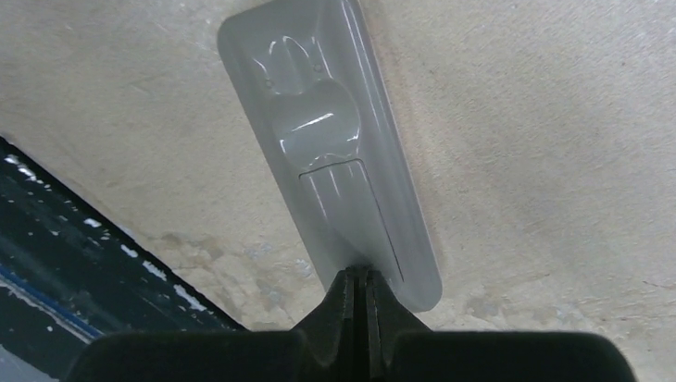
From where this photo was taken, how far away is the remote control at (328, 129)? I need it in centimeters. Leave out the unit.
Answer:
13.5
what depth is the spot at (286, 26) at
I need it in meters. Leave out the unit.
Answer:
0.126
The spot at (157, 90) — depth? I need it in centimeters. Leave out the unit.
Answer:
16.1
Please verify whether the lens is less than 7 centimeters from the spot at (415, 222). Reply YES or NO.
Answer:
NO
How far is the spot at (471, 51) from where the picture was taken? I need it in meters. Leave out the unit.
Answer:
0.138
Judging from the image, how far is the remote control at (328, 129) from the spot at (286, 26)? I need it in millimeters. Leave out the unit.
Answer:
34
